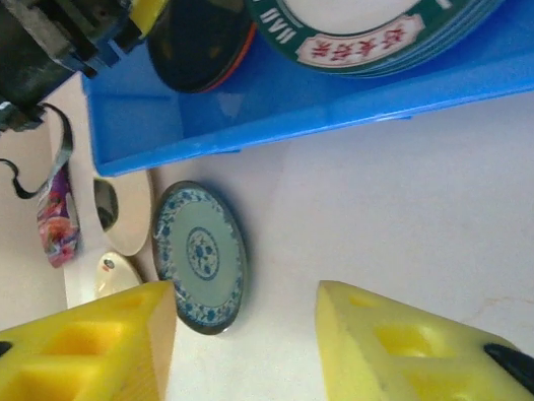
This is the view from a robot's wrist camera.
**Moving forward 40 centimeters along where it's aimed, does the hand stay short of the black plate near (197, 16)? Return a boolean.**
false

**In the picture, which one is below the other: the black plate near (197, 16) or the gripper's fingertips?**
In the picture, the gripper's fingertips are below the black plate near (197, 16).

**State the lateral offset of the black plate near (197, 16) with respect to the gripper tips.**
The off-center distance of the black plate near (197, 16) from the gripper centerline is 0.043 meters to the left.

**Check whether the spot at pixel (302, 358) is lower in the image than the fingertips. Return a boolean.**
True.

